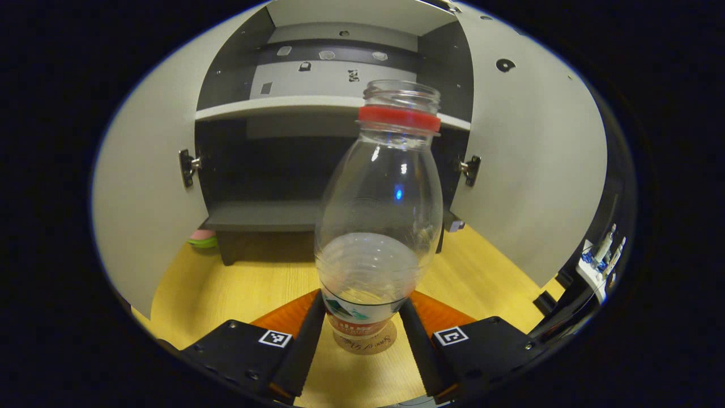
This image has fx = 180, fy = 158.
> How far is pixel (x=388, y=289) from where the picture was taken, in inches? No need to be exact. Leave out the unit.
3
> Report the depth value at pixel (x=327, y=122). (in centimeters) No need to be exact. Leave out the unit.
43
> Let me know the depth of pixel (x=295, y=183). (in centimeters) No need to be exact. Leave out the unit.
38
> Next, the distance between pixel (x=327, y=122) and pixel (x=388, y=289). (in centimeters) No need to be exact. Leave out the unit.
48
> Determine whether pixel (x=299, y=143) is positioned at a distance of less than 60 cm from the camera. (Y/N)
Y
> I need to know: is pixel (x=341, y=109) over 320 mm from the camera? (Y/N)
N
